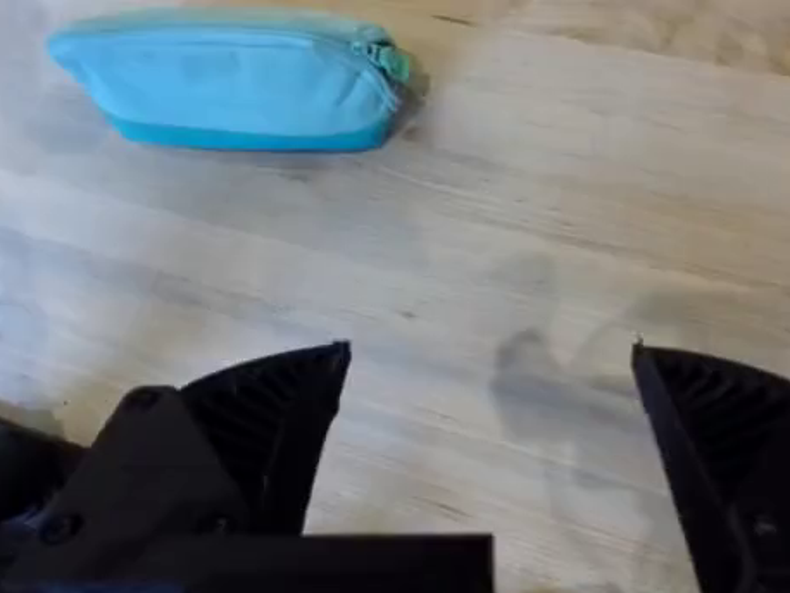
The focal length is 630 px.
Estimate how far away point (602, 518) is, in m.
0.423
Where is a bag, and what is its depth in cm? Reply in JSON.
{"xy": [211, 78], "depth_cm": 40.1}
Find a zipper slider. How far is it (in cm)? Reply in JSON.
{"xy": [383, 54], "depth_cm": 39.4}
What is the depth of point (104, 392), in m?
0.496
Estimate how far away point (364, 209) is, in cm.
45.7
